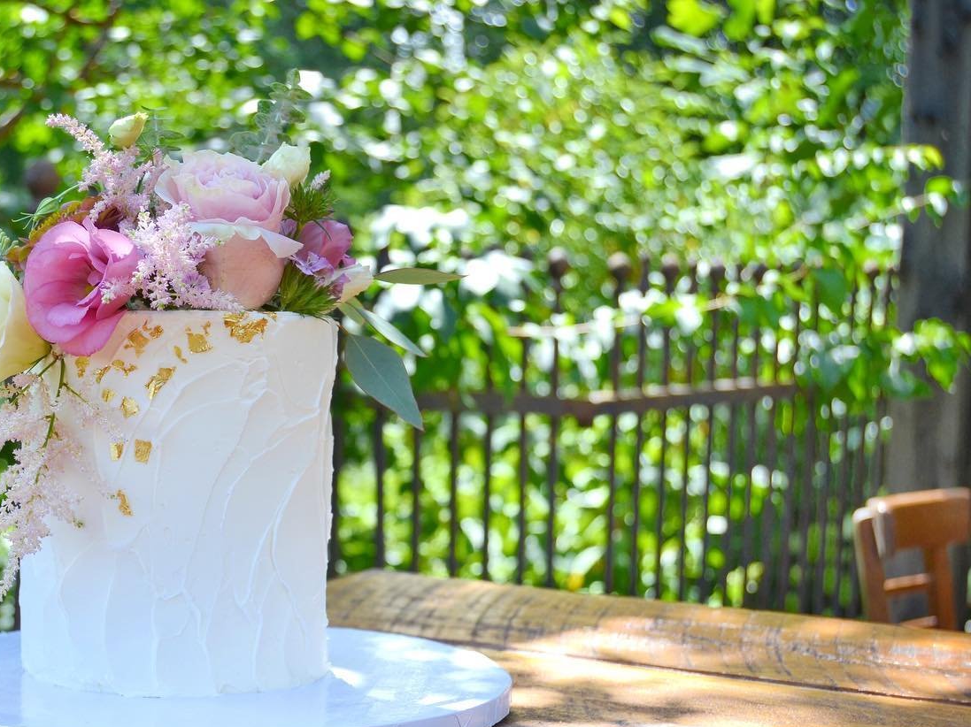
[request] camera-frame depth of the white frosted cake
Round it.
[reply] 36 in
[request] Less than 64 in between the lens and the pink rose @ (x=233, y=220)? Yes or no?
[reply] yes
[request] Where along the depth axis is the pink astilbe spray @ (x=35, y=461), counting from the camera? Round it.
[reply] 35 in
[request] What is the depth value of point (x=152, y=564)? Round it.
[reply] 36 in
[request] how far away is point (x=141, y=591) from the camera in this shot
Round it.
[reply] 36 in
